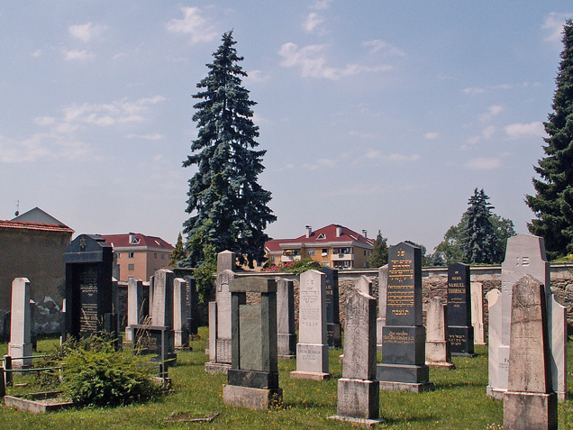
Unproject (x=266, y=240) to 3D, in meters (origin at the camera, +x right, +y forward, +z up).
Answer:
(-1.15, 34.59, -1.44)

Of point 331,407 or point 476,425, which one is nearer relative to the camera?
point 476,425

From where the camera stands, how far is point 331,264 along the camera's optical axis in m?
75.8

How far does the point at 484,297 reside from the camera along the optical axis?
2153 centimetres

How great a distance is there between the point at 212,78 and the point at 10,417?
28319 millimetres

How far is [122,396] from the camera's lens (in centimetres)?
947

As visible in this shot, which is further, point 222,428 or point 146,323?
point 146,323

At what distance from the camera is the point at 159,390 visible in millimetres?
10225

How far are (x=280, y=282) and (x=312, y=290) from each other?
7.94 feet

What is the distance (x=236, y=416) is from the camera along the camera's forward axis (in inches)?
335

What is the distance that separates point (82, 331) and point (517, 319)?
28.4 ft

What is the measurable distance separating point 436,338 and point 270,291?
21.2ft

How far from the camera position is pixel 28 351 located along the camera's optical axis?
14.0 meters

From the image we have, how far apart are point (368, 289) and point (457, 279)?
2.88 metres

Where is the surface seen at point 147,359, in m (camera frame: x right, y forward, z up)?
(-2.66, 11.64, -2.76)

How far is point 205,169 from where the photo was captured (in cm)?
3439

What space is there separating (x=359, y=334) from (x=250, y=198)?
84.5ft

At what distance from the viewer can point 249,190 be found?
3357 centimetres

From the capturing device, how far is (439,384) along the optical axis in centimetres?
1146

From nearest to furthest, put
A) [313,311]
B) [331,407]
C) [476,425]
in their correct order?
[476,425] → [331,407] → [313,311]

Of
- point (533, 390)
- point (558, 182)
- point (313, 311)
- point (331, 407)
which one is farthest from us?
point (558, 182)

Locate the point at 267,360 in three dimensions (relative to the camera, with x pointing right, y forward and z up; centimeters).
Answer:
(-29, 919, -220)
